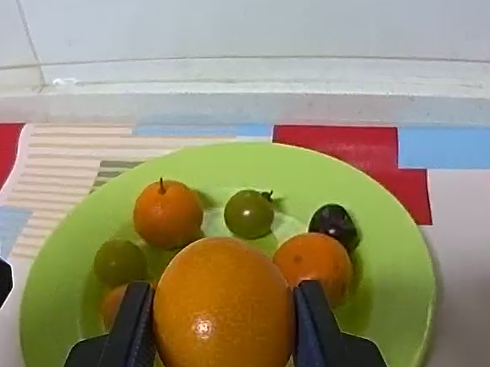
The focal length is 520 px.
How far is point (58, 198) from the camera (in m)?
0.355
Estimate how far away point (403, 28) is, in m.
0.315
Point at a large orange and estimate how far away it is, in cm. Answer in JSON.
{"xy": [222, 300], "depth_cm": 10.2}
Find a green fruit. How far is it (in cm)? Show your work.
Pixel: (119, 262)
Edge pixels: (93, 268), (143, 256)
Size in pixels = √((143 - 93)² + (268 - 256)²) = 51 px
Physical size ≈ 2.9 cm
Depth = focal length · physical size / size in pixels = 520 · 2.9 / 51 = 29.6 cm
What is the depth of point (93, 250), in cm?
29.4
